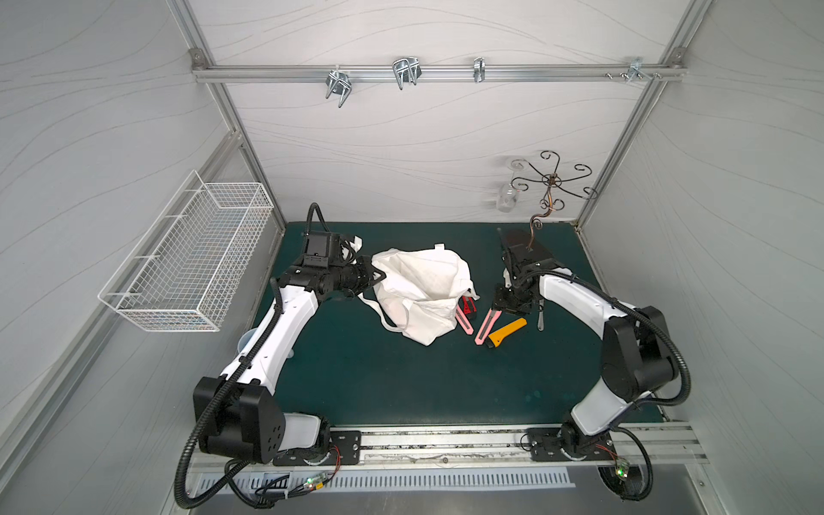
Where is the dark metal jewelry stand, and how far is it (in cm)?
(549, 178), 90.8 cm
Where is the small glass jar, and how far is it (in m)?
(509, 194), 1.006 m
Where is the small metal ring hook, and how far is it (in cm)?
(479, 77), 80.0 cm
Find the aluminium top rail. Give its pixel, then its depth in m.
(664, 71), 0.804 m
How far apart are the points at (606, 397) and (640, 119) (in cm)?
81.6
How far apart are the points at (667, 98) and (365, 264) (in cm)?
92.9
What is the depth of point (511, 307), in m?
0.819
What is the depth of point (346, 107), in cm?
74.4
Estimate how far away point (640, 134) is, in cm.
95.3
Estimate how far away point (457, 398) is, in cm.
83.0
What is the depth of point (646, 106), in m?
0.894
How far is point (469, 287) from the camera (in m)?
0.833
